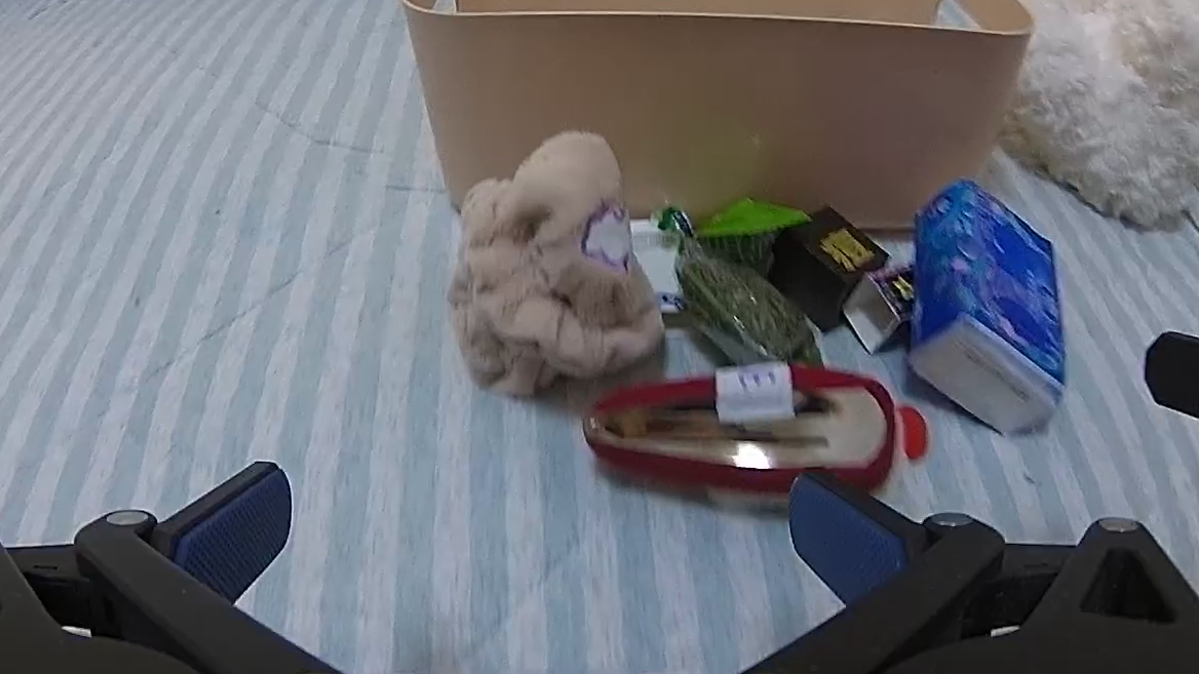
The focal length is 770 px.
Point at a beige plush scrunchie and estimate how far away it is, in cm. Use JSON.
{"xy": [552, 275], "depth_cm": 24.8}
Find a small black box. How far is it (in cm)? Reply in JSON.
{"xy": [835, 260], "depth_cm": 30.4}
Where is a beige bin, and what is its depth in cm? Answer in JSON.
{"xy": [717, 101], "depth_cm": 30.4}
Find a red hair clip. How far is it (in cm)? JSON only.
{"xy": [737, 424], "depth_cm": 23.9}
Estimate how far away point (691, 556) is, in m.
0.244
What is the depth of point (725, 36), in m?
0.281
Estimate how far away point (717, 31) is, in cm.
28.0
